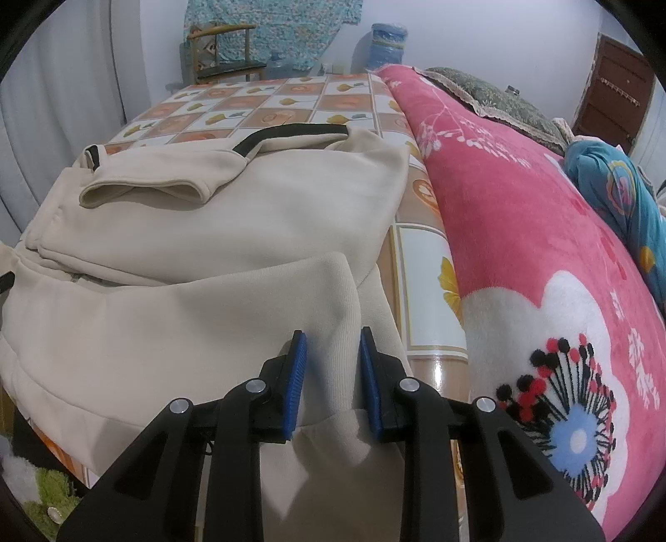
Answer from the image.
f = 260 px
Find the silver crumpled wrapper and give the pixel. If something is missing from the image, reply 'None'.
None

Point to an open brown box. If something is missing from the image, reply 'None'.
None

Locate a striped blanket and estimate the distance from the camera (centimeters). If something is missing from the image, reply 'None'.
None

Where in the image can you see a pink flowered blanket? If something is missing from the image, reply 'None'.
(520, 250)

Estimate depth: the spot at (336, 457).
The estimated depth of the spot at (336, 457) from the camera is 8.2 centimeters.

